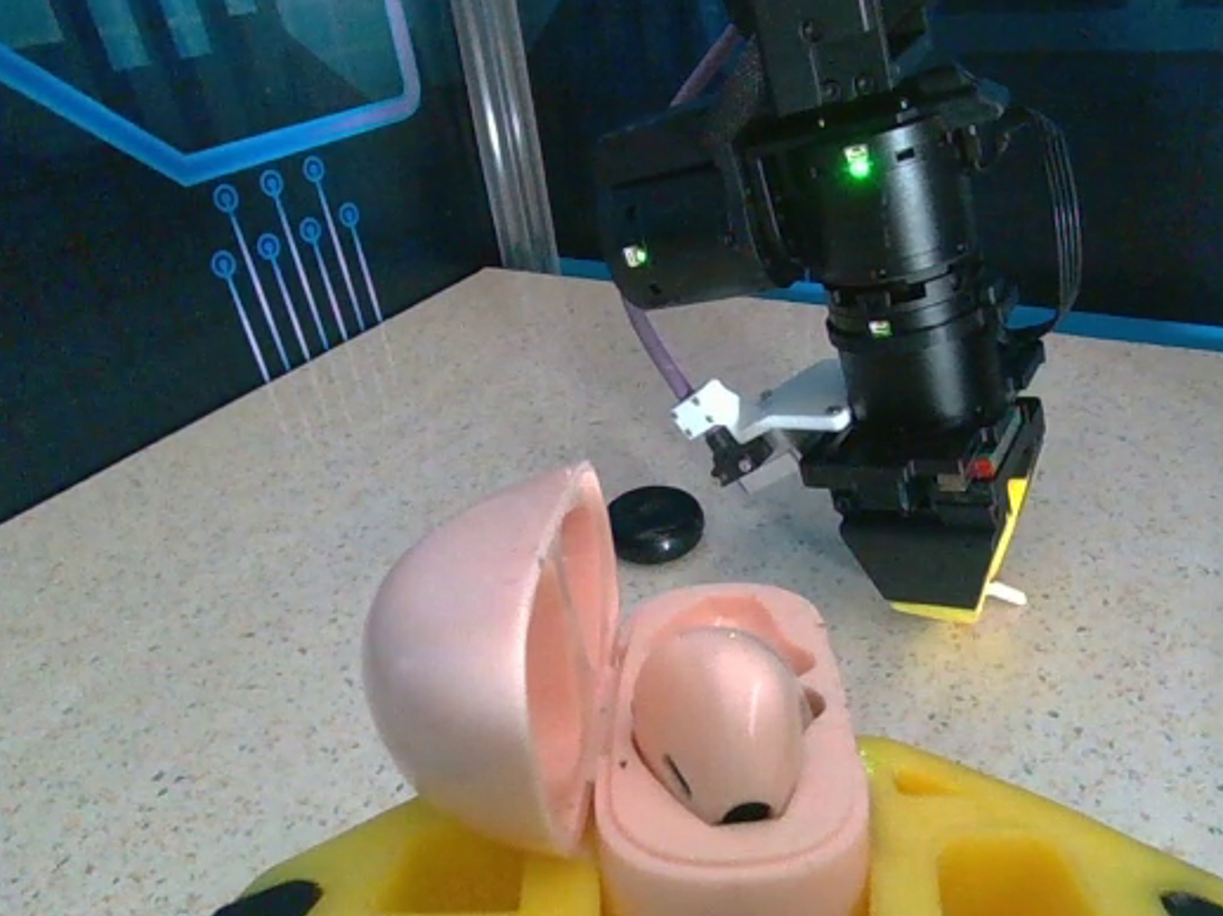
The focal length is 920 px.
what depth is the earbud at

About 64 mm from the camera.

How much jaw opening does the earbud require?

That'd be about 13 mm.

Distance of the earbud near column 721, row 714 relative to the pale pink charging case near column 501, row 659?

It's about 16 mm.

